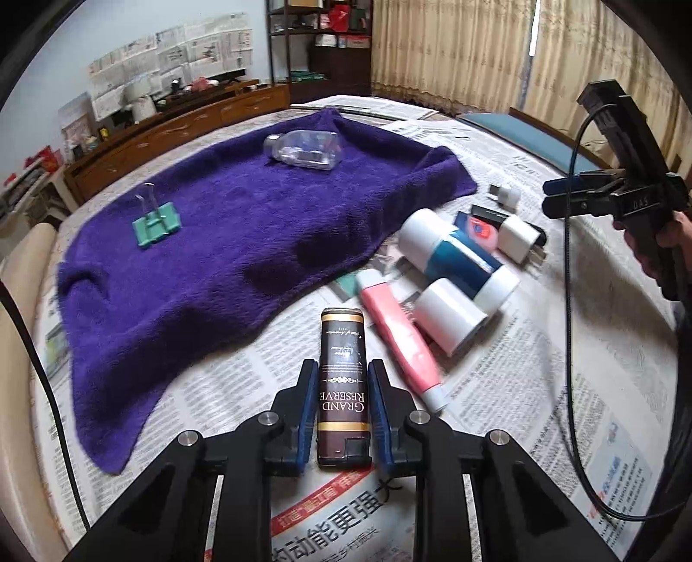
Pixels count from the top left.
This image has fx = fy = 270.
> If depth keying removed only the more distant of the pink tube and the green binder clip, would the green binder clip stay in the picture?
no
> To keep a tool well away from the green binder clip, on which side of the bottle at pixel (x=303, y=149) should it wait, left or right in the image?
right
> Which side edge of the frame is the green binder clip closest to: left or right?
left
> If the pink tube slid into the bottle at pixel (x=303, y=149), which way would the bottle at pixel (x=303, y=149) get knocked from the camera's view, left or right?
left
